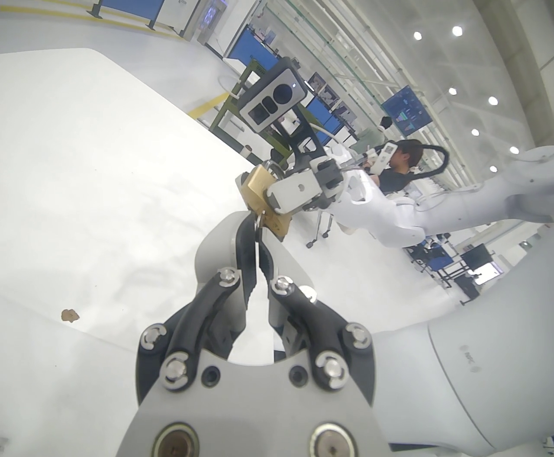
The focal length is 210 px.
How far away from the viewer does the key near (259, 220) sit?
14 cm

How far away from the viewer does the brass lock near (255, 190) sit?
13 cm

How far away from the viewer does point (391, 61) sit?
393 cm

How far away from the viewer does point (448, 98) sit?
401 cm

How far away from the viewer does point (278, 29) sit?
414 cm

